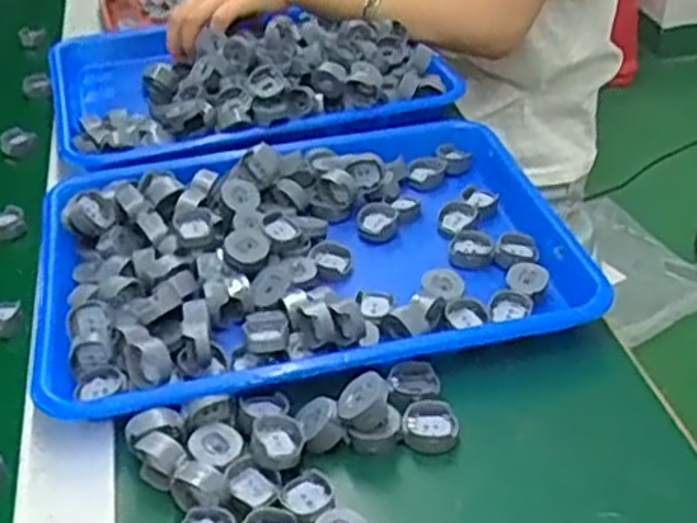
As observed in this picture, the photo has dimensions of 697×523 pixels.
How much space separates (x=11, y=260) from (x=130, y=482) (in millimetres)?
247

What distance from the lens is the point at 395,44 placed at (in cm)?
76.2

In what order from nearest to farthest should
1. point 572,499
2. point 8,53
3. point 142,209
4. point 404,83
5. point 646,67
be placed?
point 572,499 → point 142,209 → point 404,83 → point 8,53 → point 646,67

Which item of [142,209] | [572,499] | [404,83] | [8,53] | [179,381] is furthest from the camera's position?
[8,53]

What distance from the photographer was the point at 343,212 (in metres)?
0.626

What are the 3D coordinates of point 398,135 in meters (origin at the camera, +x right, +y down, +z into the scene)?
(0.039, -0.098, 0.691)

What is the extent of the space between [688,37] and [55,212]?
6.925ft

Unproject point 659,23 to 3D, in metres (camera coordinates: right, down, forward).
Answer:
(0.814, -0.622, 2.294)

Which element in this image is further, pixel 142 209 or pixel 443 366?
pixel 142 209

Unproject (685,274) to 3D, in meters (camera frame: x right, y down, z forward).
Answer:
(0.639, 0.024, 1.664)

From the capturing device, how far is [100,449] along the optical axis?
469 millimetres

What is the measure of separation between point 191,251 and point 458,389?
0.192 m

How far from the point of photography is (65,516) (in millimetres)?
442

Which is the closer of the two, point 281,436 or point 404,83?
point 281,436

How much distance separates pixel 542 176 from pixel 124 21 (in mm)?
476

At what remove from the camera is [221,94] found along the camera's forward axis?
0.710 metres

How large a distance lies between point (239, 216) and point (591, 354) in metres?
0.242

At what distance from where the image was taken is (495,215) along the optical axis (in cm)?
62.3

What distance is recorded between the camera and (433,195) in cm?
64.8

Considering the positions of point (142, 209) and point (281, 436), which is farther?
point (142, 209)

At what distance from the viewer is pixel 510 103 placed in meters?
0.935

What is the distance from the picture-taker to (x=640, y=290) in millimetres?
1642

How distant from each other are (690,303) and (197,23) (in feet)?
3.777
